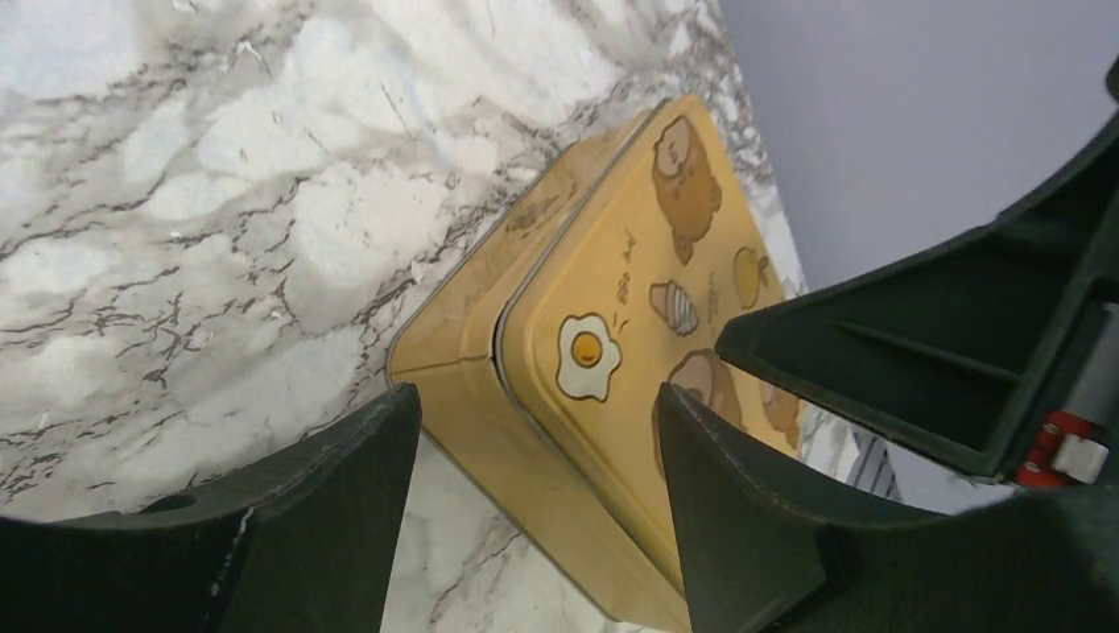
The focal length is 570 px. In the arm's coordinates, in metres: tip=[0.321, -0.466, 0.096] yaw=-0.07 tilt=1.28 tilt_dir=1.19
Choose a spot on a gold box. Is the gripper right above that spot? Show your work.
Gold box: pixel (577, 315)
Going straight down, the gripper lands at: (385, 419)
Gap right in the picture: about 0.024 m
Gap up in the picture: about 0.028 m
Picture right, in the arm's axes = (cos(yaw), sin(yaw)) = (cos(-0.07), sin(-0.07)) = (0.998, -0.070)
Picture up, in the arm's axes = (-sin(yaw), cos(yaw)) = (0.070, 0.998)
Move = gap right * picture right + gap up * picture up = 0.024 * (0.998, -0.070) + 0.028 * (0.070, 0.998) = (0.026, 0.026) m
Goal = tip + move = (0.321, -0.466) + (0.026, 0.026) = (0.347, -0.440) m
Distance to move = sqrt(0.026^2 + 0.026^2) = 0.037 m
Lined up (within 0.02 m)? 0.037 >= 0.02, so no
